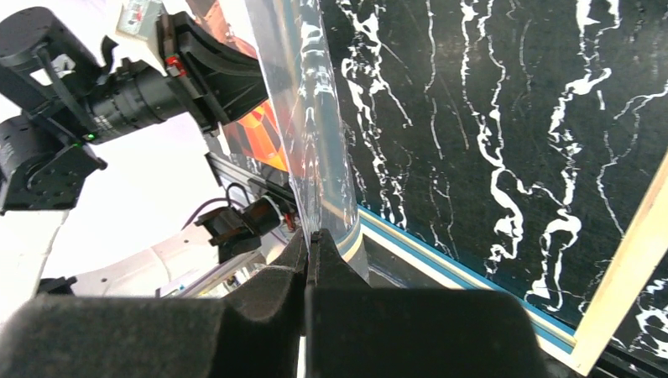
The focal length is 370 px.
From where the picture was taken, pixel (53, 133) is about 32 cm away.
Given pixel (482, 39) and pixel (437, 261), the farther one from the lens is pixel (437, 261).
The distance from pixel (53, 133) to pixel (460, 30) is 35 cm.
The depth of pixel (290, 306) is 8 cm.
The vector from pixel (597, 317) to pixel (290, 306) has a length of 27 cm.
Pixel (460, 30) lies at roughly 24 cm from the camera.
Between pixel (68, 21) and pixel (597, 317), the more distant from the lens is pixel (68, 21).
